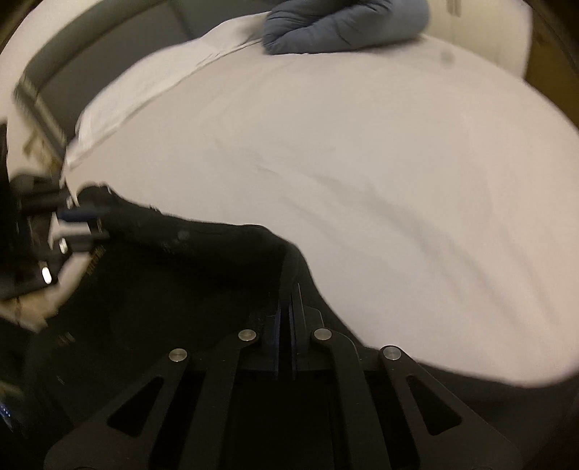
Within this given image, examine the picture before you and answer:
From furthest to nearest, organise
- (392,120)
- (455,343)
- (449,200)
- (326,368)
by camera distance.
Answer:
(392,120)
(449,200)
(455,343)
(326,368)

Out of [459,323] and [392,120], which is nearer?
[459,323]

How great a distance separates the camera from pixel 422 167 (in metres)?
0.201

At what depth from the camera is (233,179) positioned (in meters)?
0.249

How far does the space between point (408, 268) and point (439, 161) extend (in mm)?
141

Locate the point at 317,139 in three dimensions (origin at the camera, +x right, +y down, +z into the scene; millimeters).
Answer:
(41, -116, 250)

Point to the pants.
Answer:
[163, 289]

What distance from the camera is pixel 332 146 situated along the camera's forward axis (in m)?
0.239

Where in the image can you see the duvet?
[343,25]

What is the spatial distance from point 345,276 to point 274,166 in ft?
0.471

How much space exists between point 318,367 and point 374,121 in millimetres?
287

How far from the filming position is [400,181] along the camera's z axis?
19.9 centimetres

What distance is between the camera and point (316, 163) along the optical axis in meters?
0.232

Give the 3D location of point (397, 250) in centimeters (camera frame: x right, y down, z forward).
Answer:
(9.5, 1.3, 17.1)

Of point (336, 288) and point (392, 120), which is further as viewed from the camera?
point (392, 120)

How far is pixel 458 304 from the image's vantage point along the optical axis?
0.445 ft

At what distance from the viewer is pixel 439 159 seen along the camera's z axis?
201 millimetres

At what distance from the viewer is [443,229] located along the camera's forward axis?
16.6 cm

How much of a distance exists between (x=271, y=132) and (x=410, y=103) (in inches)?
8.58
